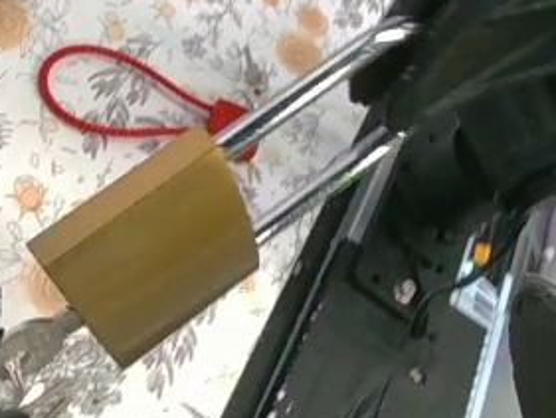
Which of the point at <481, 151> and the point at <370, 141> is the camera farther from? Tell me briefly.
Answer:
My answer is the point at <481, 151>.
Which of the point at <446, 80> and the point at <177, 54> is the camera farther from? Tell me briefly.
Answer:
My answer is the point at <177, 54>.
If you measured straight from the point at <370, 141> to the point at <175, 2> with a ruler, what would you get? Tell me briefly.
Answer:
I get 0.385 m.
